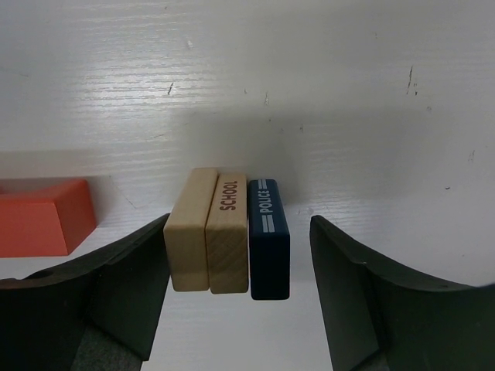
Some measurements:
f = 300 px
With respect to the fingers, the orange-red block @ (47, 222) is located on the left.
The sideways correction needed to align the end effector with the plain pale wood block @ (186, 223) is 1.8 cm left.
